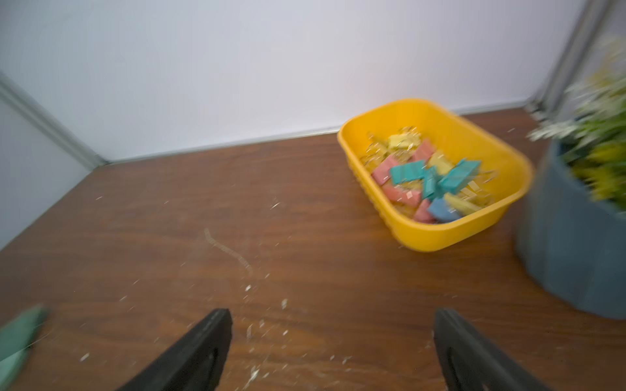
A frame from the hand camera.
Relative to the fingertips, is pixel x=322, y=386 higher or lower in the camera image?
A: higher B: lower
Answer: B
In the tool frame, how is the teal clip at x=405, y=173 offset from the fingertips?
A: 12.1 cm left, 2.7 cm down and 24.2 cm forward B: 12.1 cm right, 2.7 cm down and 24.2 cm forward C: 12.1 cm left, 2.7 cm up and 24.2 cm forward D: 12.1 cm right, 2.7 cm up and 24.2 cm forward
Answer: B
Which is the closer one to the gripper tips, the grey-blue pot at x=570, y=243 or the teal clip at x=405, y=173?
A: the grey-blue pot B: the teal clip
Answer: A
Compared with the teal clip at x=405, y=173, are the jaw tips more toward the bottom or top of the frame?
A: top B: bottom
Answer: B
